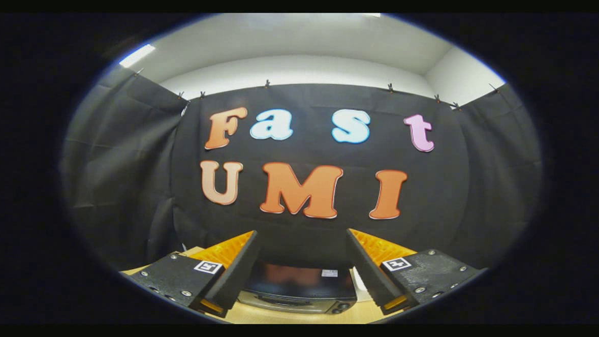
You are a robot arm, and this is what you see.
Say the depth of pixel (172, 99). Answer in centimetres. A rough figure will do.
99 centimetres.
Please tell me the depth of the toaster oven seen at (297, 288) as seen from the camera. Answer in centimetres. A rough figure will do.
Roughly 50 centimetres.
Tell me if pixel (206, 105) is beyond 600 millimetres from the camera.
Yes
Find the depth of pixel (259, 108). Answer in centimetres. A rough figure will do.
Close to 104 centimetres.
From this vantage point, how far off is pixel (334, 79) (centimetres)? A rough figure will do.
138 centimetres.
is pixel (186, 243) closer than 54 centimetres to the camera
No
